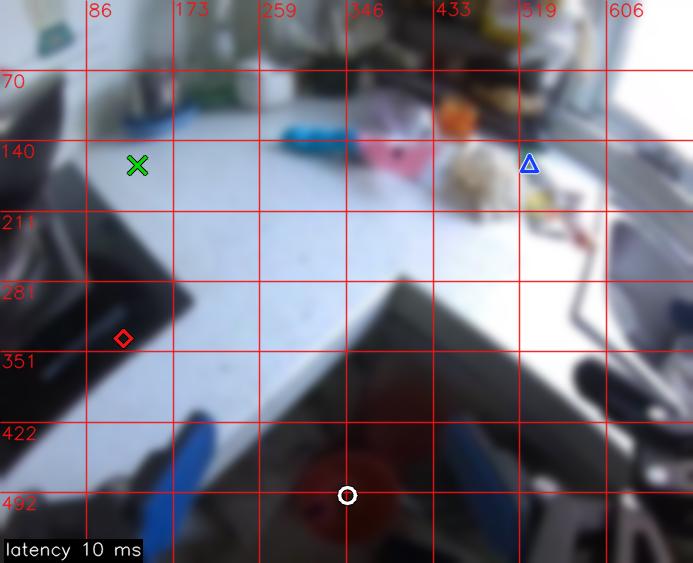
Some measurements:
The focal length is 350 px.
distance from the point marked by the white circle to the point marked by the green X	83.2cm
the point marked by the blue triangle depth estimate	45.3cm
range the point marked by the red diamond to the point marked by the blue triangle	55.4cm
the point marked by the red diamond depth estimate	21.7cm
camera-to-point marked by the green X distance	38.2cm
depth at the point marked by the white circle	74.2cm
